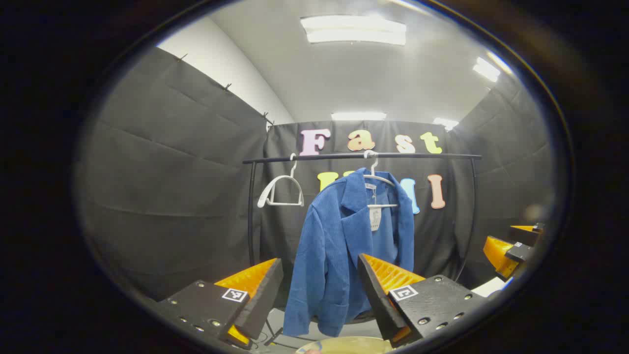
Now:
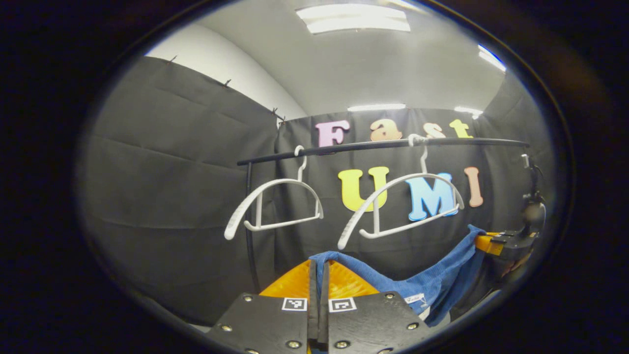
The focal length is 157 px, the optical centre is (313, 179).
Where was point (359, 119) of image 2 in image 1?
[340, 128]
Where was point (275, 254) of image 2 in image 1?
[260, 243]
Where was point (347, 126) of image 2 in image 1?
[328, 134]
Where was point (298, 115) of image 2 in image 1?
[285, 120]
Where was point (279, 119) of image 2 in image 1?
[268, 123]
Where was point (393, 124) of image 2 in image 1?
[369, 134]
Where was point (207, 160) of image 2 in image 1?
[207, 157]
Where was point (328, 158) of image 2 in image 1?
[309, 162]
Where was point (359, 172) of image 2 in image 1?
[336, 174]
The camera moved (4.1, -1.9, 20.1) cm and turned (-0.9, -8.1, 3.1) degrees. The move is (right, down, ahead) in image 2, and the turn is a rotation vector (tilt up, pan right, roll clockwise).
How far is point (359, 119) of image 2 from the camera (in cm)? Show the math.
Match in image 1: (340, 128)
Lens distortion: too large to triangulate
Depth ~ 125.6 cm
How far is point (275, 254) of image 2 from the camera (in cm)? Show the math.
Match in image 1: (260, 243)
Lens distortion: too large to triangulate
Depth ~ 103.6 cm
